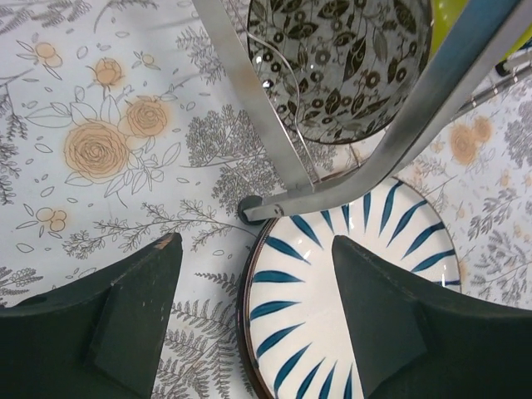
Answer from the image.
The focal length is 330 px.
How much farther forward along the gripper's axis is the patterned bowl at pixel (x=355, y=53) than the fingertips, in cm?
I'd say 13.7 cm.
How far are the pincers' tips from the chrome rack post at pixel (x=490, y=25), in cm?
The fingertips are 11.0 cm from the chrome rack post at pixel (x=490, y=25).
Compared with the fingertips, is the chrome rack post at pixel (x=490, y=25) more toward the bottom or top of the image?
The chrome rack post at pixel (x=490, y=25) is closer to the top edge than the fingertips.
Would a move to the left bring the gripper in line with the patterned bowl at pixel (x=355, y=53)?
No
